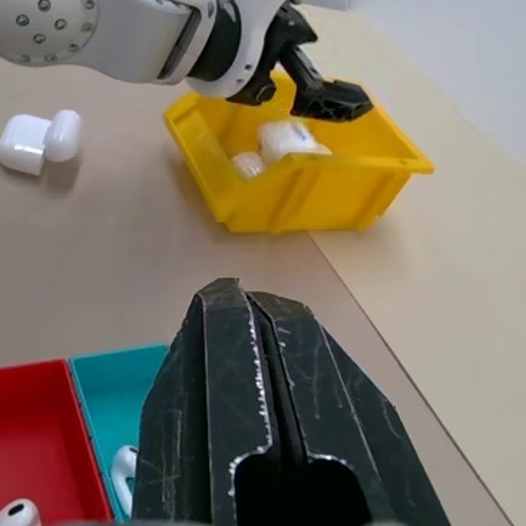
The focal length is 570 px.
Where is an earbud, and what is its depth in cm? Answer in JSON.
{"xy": [119, 486], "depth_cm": 24.5}
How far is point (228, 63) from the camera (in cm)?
32.8
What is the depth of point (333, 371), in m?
0.069
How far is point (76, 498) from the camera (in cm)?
24.3
